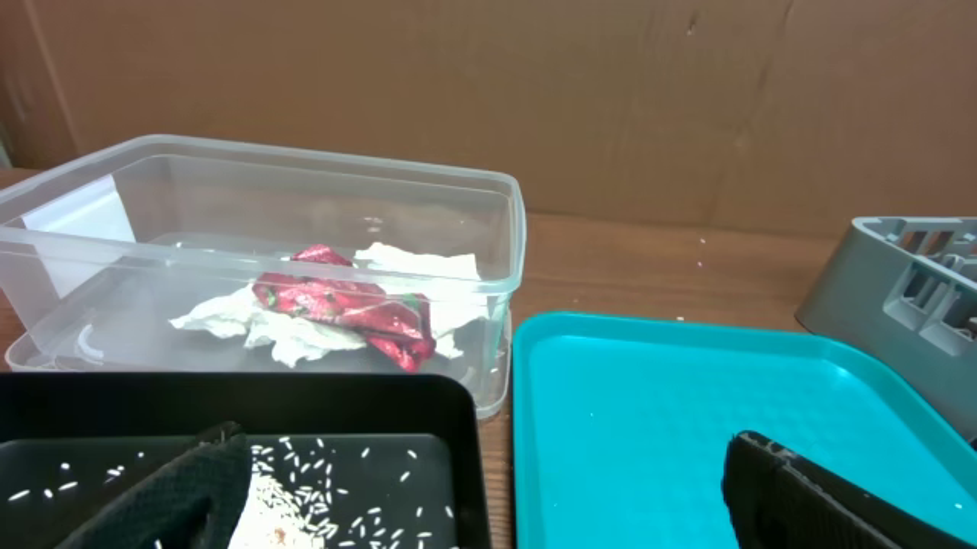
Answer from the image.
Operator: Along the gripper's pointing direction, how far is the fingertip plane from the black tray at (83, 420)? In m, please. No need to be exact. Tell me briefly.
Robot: The black tray is 0.14 meters ahead.
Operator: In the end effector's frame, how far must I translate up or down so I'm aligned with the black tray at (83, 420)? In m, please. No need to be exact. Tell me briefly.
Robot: The gripper should go 0.12 meters down.
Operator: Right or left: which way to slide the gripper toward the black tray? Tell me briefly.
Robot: My answer: left.
